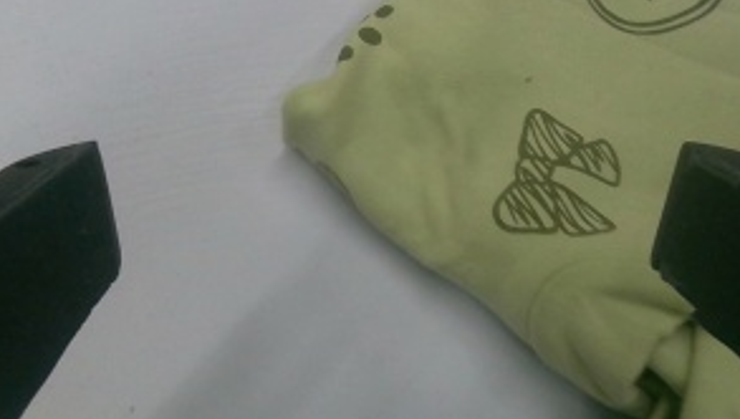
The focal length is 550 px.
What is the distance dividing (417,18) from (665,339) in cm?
11.1

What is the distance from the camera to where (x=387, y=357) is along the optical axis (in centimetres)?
15.1

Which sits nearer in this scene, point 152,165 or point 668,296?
point 668,296

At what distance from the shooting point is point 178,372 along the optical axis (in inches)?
5.66

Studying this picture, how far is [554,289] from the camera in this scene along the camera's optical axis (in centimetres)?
13.4

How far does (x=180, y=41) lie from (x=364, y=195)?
9.2 cm

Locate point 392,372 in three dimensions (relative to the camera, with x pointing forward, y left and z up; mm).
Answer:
(149, -6, -44)

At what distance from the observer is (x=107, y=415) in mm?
138

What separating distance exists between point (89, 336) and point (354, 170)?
8.6 centimetres

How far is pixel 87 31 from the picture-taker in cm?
18.9

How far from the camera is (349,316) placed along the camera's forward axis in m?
0.154

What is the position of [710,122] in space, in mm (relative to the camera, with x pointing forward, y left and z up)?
(163, -99, 25)

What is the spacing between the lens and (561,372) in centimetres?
14.0

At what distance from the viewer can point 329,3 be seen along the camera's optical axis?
203 mm

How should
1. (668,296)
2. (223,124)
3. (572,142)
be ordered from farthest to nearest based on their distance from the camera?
(223,124), (572,142), (668,296)

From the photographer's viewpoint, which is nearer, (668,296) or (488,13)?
(668,296)

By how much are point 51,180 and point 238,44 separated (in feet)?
0.439

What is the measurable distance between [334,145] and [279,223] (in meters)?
0.030

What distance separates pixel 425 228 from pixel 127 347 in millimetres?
87

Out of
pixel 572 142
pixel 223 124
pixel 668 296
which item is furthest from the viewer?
pixel 223 124

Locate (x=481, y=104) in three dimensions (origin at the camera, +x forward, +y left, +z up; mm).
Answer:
(160, -32, 30)

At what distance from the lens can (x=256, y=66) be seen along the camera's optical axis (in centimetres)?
18.8

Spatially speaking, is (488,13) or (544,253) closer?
(544,253)
